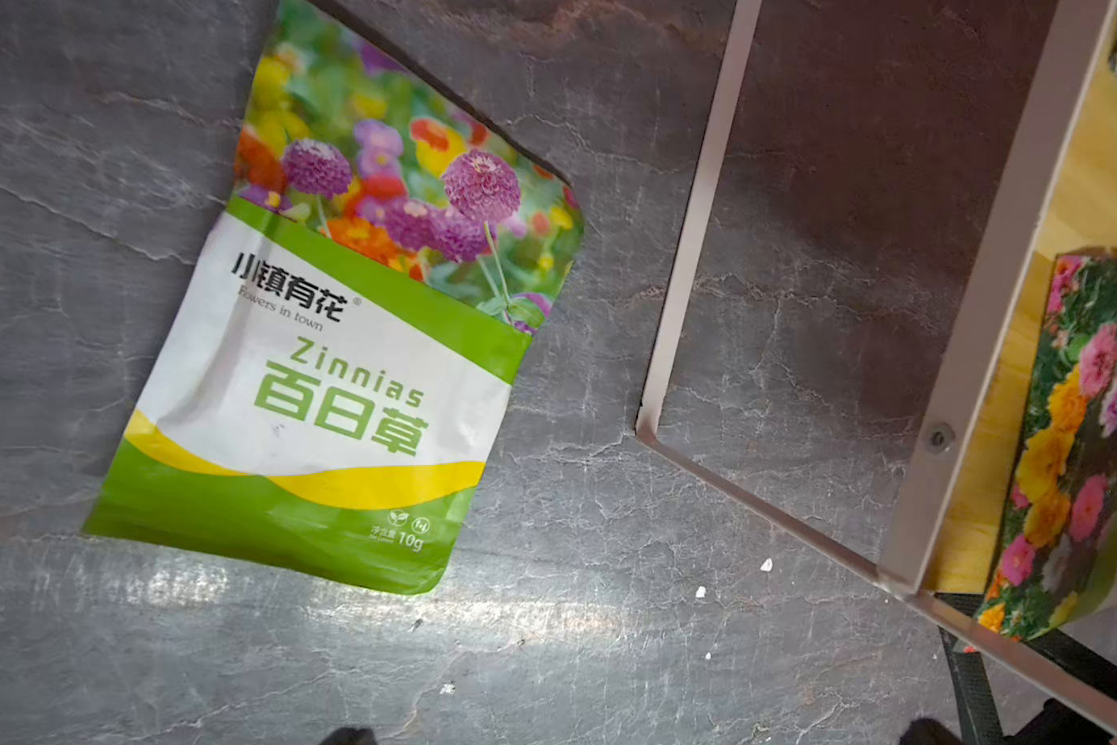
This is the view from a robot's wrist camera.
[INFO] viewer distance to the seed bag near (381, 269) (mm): 198
